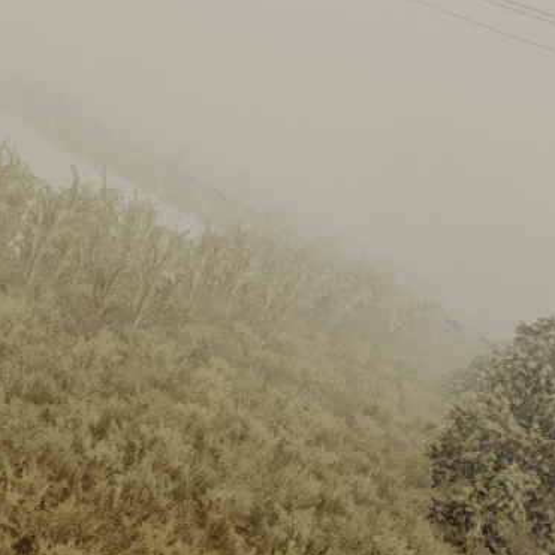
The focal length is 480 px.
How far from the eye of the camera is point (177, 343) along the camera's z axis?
797 centimetres

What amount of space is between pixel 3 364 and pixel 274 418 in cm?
364

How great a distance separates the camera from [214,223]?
881 inches

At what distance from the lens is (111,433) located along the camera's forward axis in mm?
5184

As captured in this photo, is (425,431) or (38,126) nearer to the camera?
(425,431)

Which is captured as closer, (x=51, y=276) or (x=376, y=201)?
(x=51, y=276)

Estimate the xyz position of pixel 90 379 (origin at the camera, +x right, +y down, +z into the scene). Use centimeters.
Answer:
(-207, 114, 516)

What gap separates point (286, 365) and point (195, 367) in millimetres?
1675

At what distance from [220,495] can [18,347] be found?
2.86m

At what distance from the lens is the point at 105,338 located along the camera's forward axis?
6.47m

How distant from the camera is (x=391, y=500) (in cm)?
660

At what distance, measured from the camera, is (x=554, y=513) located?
6.24 metres

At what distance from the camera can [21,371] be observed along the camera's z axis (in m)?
5.03

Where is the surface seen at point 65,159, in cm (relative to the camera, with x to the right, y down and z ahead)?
(-1013, -545, 2376)

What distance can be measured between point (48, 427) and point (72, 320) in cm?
230

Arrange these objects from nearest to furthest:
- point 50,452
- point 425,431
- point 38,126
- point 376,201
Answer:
point 50,452, point 425,431, point 38,126, point 376,201

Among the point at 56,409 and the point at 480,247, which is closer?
the point at 56,409

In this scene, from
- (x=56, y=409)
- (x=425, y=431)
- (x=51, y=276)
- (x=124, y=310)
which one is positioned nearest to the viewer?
(x=56, y=409)
